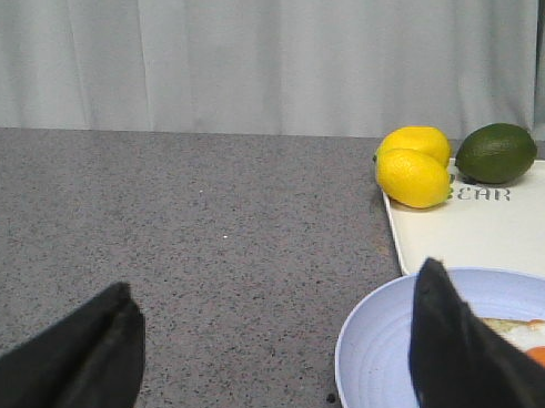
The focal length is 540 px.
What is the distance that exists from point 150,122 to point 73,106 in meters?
0.105

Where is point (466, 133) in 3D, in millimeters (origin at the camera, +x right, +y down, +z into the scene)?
(272, -99, 758)

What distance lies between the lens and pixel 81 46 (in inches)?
28.40

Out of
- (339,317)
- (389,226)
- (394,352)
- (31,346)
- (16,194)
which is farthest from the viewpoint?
(16,194)

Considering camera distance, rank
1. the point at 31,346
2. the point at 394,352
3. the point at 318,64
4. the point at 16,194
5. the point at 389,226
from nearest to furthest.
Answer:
1. the point at 31,346
2. the point at 394,352
3. the point at 389,226
4. the point at 16,194
5. the point at 318,64

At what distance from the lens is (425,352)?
104 millimetres

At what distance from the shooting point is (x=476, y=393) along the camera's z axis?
0.280 feet

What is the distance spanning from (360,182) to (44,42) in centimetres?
44.8

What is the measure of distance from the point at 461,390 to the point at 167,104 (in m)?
0.707

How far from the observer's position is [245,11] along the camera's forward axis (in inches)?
27.32

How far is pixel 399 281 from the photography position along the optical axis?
40.6cm

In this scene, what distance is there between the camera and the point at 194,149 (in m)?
0.723

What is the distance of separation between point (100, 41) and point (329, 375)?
1.786ft

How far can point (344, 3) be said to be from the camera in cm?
68.4

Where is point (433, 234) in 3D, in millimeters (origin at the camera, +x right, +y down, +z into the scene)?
(157, 30, 527)

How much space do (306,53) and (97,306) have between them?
2.179 feet

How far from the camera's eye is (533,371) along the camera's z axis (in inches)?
3.10

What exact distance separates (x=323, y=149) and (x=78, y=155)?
1.038ft

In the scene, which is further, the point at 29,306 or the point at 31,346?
the point at 29,306

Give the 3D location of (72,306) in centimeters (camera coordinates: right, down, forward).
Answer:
(-15.6, 8.0, 43.4)

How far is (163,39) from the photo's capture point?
0.710 meters

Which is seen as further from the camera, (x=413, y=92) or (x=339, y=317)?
(x=413, y=92)

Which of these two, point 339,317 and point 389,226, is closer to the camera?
point 339,317
